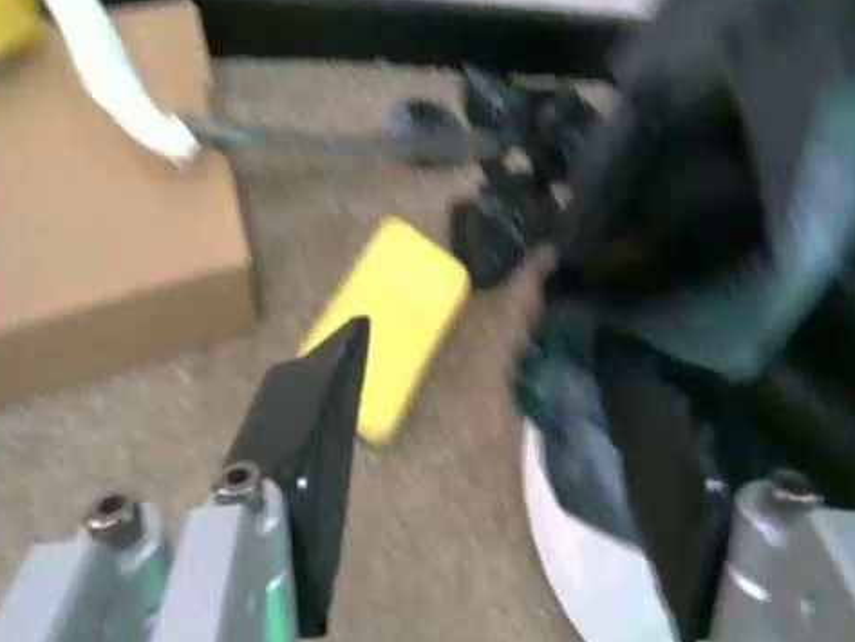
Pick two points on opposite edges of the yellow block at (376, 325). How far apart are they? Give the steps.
True span ~ 7.0 cm
Opposite edges: (332, 297), (430, 360)
Span in the image = sqrt((430 - 332)**2 + (360 - 297)**2) = 117 px
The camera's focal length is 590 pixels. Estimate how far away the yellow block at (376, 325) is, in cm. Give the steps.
Distance = focal length * true span / span in the image = 590 * 7.0 / 117 = 35.3 cm
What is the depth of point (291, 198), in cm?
42.8
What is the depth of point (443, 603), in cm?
33.8
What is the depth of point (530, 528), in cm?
36.4
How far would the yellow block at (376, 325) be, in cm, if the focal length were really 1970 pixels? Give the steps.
Distance = focal length * true span / span in the image = 1970 * 7.0 / 117 = 117.9 cm
